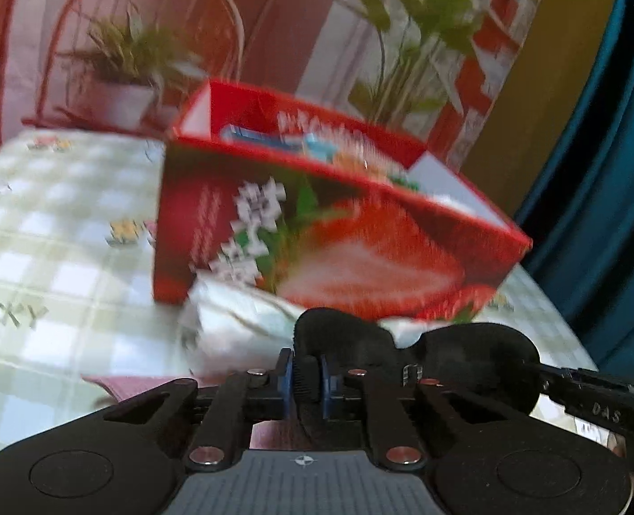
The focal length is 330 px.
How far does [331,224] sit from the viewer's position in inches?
8.58

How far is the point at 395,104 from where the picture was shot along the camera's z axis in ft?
1.974

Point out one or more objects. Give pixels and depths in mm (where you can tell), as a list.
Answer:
- red strawberry box (338, 240): 227 mm
- green checked cloth (43, 262): 213 mm
- crumpled white cloth (240, 329): 180 mm
- black sleep mask (459, 360)
- blue curtain (615, 177)

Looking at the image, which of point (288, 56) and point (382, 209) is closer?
point (382, 209)

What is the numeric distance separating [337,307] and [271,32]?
506mm

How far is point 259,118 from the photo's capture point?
0.376 meters

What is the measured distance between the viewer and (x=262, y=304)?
214mm

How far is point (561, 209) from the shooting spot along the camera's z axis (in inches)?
27.55

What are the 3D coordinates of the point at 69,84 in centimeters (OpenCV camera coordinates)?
(-49.2, -36.3, 46.3)

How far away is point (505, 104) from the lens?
2.029 feet

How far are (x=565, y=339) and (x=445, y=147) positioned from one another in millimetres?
463

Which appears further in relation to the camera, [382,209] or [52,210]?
[52,210]

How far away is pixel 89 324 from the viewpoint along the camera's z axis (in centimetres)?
19.5

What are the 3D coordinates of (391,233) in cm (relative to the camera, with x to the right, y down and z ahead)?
(5.3, -1.7, 23.2)

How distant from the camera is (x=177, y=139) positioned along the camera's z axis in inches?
6.45

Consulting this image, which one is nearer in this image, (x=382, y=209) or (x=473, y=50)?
(x=382, y=209)

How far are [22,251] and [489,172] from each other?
0.892 metres

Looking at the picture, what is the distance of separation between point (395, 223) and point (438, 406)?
0.165 m
